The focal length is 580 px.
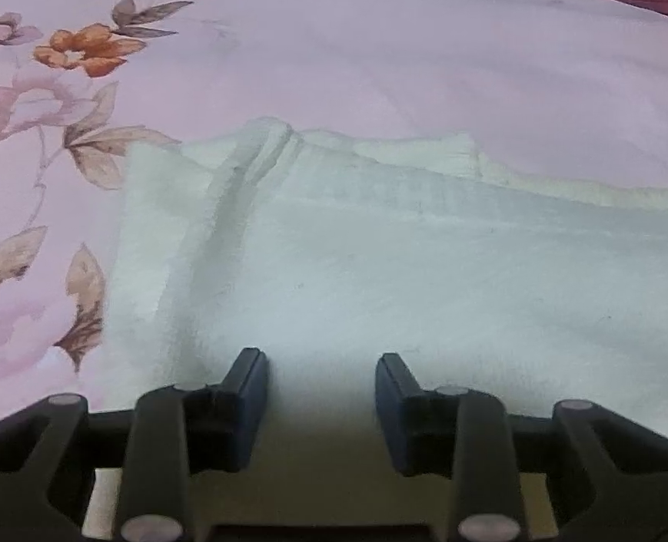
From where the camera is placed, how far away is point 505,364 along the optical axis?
0.17 m

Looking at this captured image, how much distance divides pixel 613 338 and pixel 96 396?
6.88 inches

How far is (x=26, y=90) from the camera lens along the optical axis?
232mm

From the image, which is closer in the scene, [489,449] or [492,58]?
[489,449]

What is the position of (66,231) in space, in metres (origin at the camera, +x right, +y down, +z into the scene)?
(-0.100, -0.014, 0.197)

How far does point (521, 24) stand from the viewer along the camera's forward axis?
336 mm

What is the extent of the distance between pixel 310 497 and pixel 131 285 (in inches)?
3.56

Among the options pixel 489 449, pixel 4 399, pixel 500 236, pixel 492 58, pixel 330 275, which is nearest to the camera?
pixel 489 449

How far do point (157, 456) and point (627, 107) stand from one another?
12.75 inches

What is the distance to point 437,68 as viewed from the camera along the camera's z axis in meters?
0.29

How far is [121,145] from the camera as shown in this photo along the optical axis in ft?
0.73

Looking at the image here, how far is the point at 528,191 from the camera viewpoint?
0.24 m

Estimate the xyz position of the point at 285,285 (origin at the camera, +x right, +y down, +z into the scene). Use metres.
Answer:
(-0.016, 0.005, 0.187)

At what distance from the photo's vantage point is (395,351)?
6.78 inches

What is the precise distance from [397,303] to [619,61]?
273mm

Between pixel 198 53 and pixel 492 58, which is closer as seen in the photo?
pixel 198 53

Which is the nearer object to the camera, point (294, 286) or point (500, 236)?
point (294, 286)

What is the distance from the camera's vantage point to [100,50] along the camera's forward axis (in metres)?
0.26

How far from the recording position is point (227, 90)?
9.92 inches

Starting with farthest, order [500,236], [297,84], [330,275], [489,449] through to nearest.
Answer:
[297,84]
[500,236]
[330,275]
[489,449]

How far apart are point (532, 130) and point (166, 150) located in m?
0.18

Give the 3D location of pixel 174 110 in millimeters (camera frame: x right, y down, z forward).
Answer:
(-71, -70, 239)

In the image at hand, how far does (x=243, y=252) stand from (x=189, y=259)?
0.02 metres
